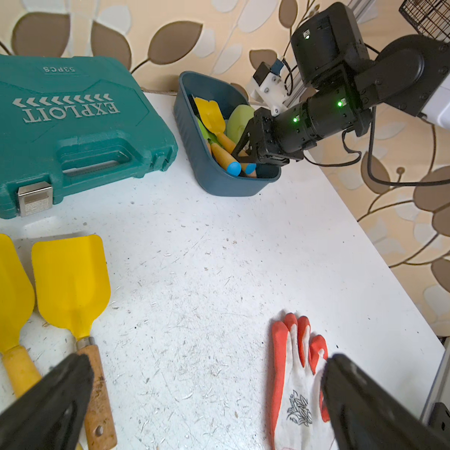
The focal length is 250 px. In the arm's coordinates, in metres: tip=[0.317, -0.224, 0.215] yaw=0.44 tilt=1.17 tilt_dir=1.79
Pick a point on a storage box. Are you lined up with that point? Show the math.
Storage box: at (223, 183)
Spot straight below the gripper: (112, 402)
Offset right in the image ≈ 0.107 m
Offset up in the image ≈ 0.280 m
Image right, in the arm's axes = (cos(yaw), sin(yaw)) = (cos(0.44), sin(0.44)) = (0.905, 0.426)
Image up, in the arm's axes = (-sin(yaw), cos(yaw)) = (-0.426, 0.905)
Move = offset right × image right + offset up × image up = 0.107 × (0.905, 0.426) + 0.280 × (-0.426, 0.905) = (-0.022, 0.299) m
New position = tip + move = (0.317, -0.224) + (-0.022, 0.299) = (0.295, 0.075) m
Distance to move = √((-0.022)² + 0.299²) = 0.300 m
Lined up (within 0.02 m)? 0.300 ≥ 0.02, so no
